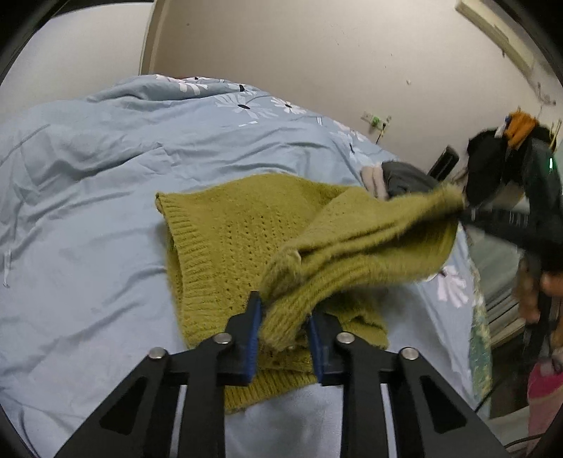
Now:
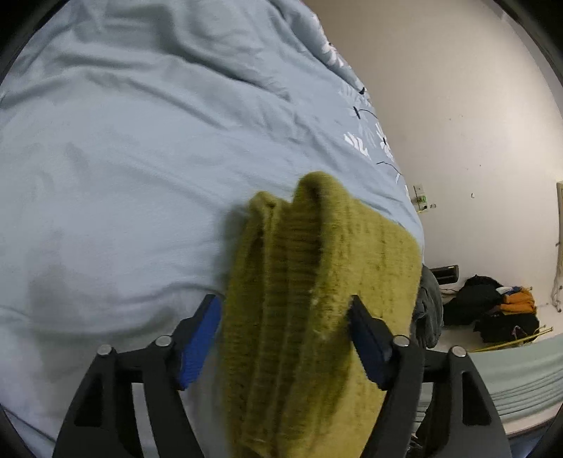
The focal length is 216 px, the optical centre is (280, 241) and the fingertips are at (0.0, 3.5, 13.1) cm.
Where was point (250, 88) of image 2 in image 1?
[132, 160]
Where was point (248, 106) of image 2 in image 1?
[136, 169]
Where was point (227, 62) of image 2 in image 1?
[111, 158]
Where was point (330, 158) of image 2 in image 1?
[205, 152]
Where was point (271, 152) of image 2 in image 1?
[165, 181]
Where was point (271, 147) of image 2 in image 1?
[164, 178]
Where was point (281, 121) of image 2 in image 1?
[159, 161]
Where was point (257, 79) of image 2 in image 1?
[133, 152]
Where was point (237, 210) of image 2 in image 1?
[159, 223]
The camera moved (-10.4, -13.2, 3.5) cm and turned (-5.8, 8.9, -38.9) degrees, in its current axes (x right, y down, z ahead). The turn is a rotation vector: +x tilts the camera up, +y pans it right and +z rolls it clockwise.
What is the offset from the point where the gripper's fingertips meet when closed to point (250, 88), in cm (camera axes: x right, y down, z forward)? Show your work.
Match in image 1: (132, 160)
Lens distortion: too large to triangulate
Depth ≈ 19.6 cm
Right of the camera ≈ -3.3 cm
Down from the camera ≈ -17.1 cm
Offset = (right, down, depth) − fingertips = (-3.3, -17.1, 19.6) − (0.0, 3.5, 13.1) = (-3.3, -20.6, 6.5) cm
Is that point where the fingertips would close? no
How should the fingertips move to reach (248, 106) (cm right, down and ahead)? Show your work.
Match in image 1: (136, 169)
Lens distortion: too large to triangulate
Depth ≈ 19.9 cm
Right of the camera ≈ -3.5 cm
Down from the camera ≈ -14.6 cm
Offset = (right, down, depth) − fingertips = (-3.5, -14.6, 19.9) − (0.0, 3.5, 13.1) = (-3.5, -18.1, 6.8) cm
Is that point where the fingertips would close? no
